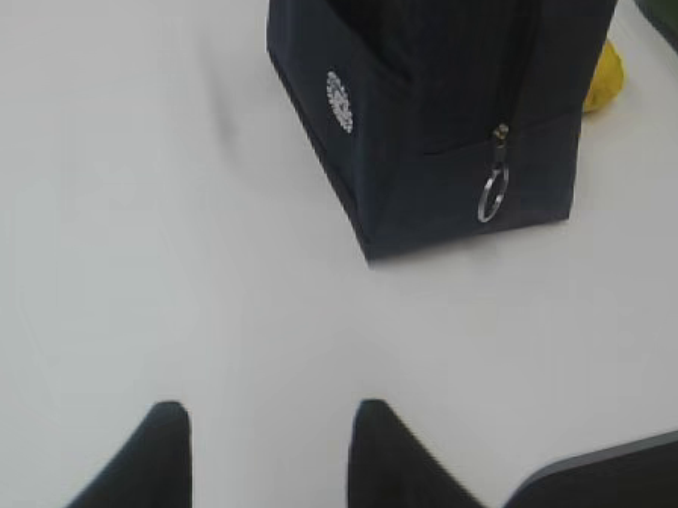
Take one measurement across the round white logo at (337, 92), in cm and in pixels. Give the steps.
True span ~ 3.4 cm
Edges: (330, 71), (350, 132)
Apparent span = sqrt((350 - 330)**2 + (132 - 71)**2) = 64 px
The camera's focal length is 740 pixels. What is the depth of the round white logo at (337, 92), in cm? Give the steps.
Distance = focal length * true span / apparent span = 740 * 3.4 / 64 = 39.3 cm
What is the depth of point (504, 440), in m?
0.357
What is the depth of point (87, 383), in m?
0.398
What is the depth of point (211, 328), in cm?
41.0
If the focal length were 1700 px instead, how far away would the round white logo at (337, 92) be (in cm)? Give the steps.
Distance = focal length * true span / apparent span = 1700 * 3.4 / 64 = 90.3 cm
